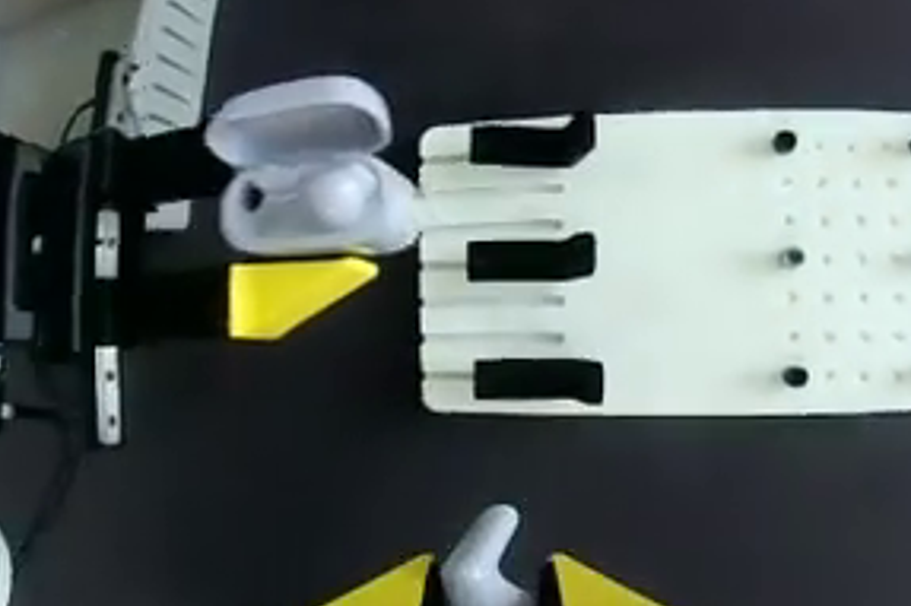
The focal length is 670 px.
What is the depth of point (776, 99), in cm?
33.1
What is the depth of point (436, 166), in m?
0.365
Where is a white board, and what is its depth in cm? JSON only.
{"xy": [753, 264], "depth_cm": 32.7}
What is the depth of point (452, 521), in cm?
37.0
